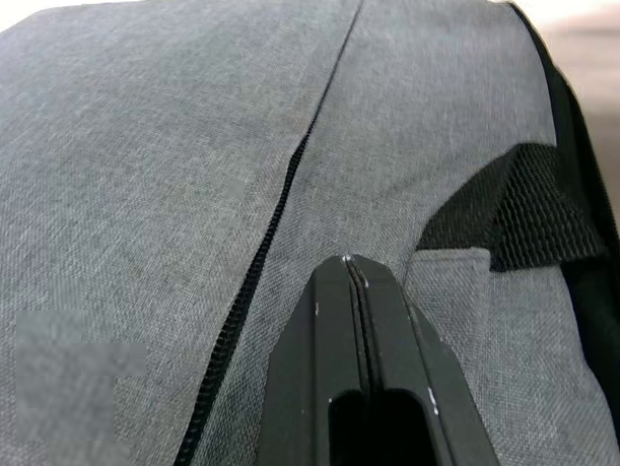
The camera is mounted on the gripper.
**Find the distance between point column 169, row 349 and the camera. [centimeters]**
8.5

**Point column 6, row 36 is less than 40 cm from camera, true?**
yes

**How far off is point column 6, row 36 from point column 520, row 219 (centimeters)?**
22.6

